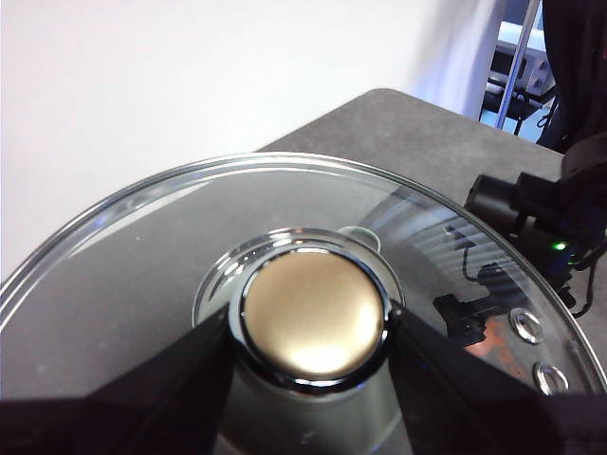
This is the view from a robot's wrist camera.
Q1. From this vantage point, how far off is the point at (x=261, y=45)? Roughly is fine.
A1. The camera is 0.83 m from the point at (x=261, y=45).

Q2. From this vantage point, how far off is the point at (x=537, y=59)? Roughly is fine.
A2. The camera is 1.69 m from the point at (x=537, y=59).

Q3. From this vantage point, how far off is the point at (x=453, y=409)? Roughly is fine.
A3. The camera is 0.08 m from the point at (x=453, y=409).

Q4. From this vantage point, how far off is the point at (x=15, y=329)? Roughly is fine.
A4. The camera is 0.15 m from the point at (x=15, y=329).

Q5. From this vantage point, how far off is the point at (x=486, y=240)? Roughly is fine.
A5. The camera is 0.19 m from the point at (x=486, y=240).

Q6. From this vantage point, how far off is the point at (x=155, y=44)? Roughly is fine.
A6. The camera is 0.68 m from the point at (x=155, y=44).

